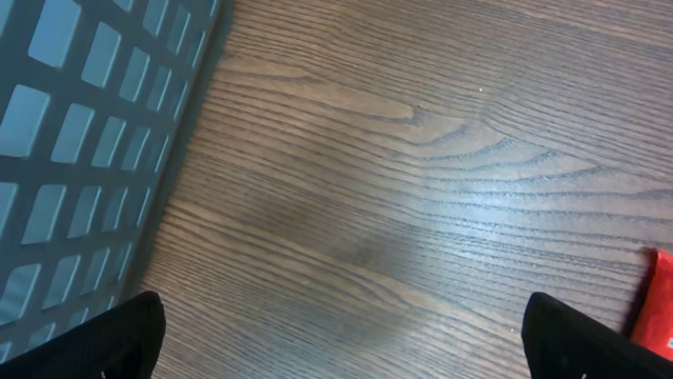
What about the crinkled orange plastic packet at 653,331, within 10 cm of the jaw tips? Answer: no
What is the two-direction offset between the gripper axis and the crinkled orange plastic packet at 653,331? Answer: right 20.1 cm, down 10.2 cm
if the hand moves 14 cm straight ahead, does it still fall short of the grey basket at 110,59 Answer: no
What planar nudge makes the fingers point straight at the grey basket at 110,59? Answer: left 10.2 cm, up 5.8 cm
